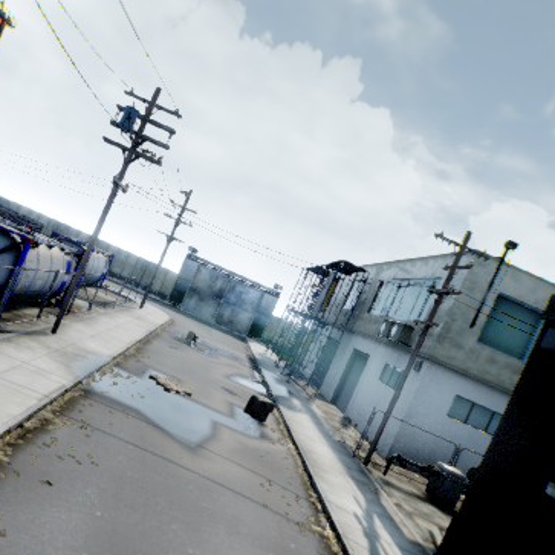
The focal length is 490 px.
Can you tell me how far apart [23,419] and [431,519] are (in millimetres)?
13176

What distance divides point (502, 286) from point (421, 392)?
5.72 meters

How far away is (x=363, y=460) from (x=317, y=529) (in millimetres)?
8996

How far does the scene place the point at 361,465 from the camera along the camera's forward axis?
1914cm

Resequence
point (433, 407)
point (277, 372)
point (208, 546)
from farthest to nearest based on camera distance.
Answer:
1. point (277, 372)
2. point (433, 407)
3. point (208, 546)

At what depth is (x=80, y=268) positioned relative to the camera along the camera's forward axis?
57.5 ft

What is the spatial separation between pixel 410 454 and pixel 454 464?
2.12 metres

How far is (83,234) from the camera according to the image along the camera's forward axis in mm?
53830

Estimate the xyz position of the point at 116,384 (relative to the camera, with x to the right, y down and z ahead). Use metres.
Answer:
(-5.33, 3.56, 15.52)

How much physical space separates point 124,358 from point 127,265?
36.8 m

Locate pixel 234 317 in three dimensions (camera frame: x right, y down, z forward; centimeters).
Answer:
(-511, 467, 5567)

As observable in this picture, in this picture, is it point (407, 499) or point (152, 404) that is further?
point (407, 499)

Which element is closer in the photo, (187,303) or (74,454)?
(74,454)

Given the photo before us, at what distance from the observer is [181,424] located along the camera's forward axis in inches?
575

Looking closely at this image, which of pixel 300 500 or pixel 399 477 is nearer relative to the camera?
pixel 300 500

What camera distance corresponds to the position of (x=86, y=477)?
8.84 m

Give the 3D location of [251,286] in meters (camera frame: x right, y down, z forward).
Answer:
(-3.20, 1.17, 56.03)

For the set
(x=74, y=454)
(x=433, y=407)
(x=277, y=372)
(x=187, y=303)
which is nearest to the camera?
(x=74, y=454)

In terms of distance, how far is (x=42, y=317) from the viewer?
60.3 ft

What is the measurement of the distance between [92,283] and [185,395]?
74.0ft

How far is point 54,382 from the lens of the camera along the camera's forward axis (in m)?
12.4

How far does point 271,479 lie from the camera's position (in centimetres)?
1352

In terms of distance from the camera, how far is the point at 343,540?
11.2 meters
